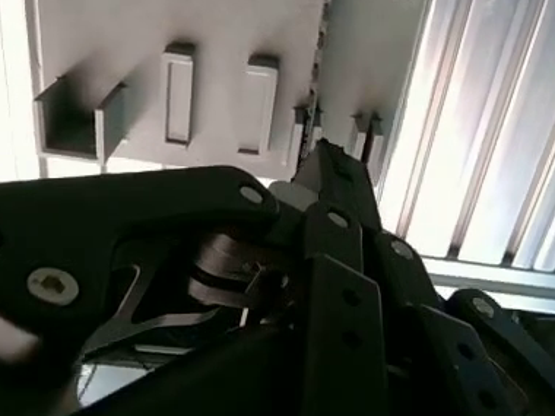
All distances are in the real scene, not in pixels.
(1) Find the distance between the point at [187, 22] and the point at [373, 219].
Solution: around 22 cm
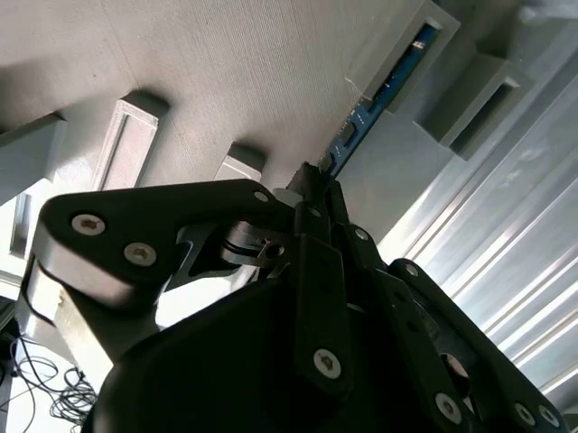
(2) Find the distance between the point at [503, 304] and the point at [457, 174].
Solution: around 10 cm
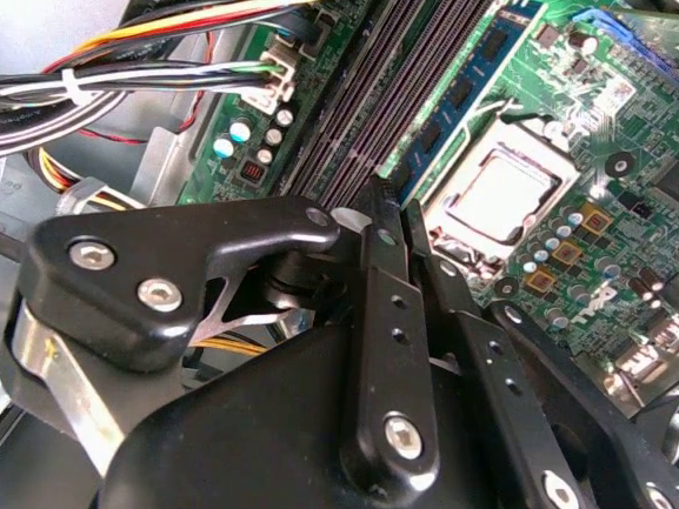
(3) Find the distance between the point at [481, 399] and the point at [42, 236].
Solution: around 8 cm
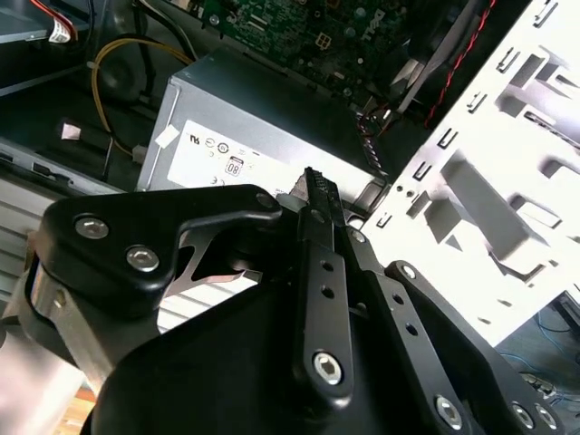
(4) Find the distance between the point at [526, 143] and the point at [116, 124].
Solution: around 40 cm
